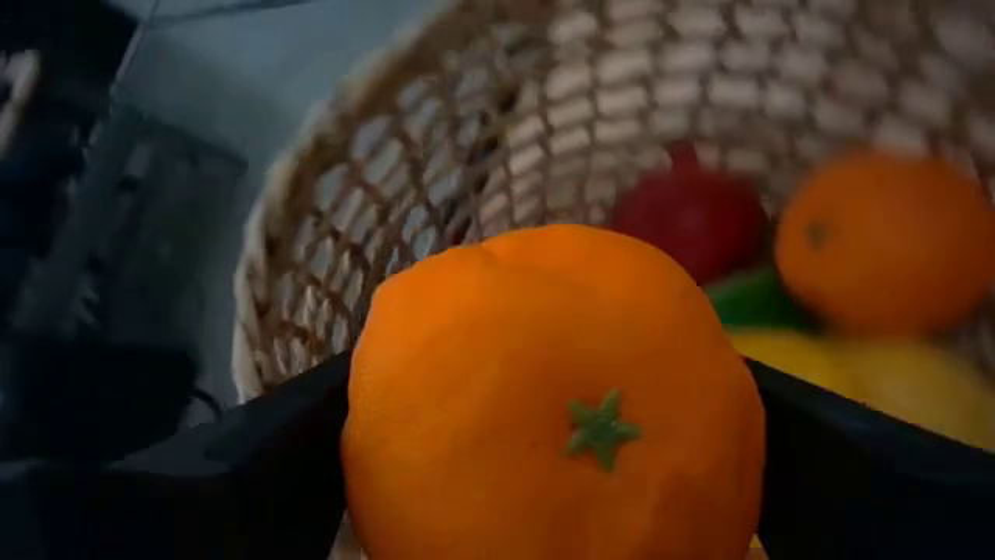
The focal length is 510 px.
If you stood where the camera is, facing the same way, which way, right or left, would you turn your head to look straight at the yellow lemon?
right
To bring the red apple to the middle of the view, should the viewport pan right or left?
right
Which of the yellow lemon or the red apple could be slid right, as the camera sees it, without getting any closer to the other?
the yellow lemon
